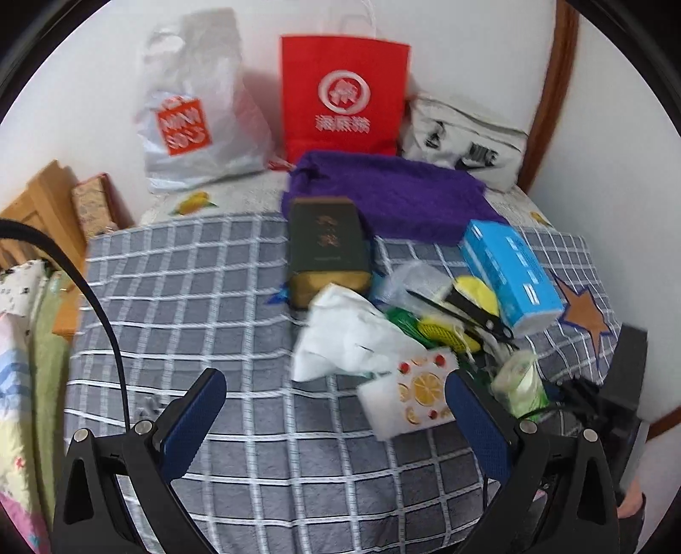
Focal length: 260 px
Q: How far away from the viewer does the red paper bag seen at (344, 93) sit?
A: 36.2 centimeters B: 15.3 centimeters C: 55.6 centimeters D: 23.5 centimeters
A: A
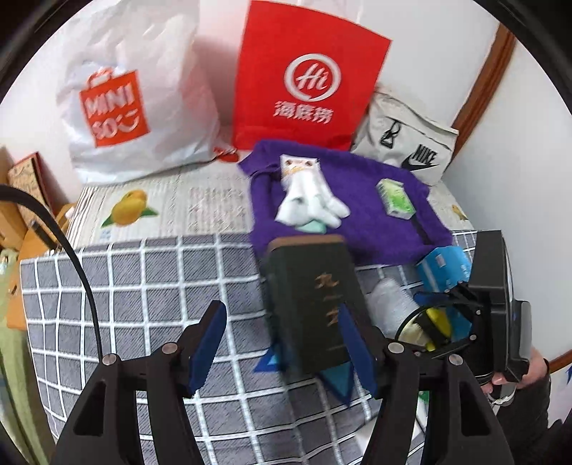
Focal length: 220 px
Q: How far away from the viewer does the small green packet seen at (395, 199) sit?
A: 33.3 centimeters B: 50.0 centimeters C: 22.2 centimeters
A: A
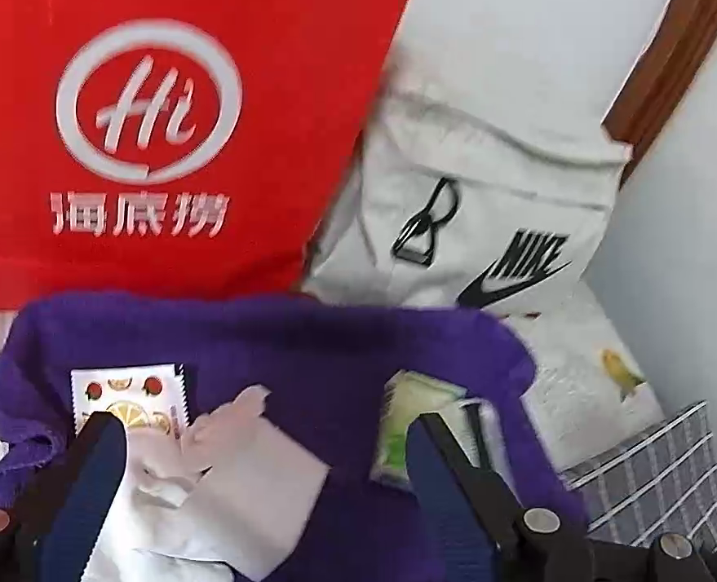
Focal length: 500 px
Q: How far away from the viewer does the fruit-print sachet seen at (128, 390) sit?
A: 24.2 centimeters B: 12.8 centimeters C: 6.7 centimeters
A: A
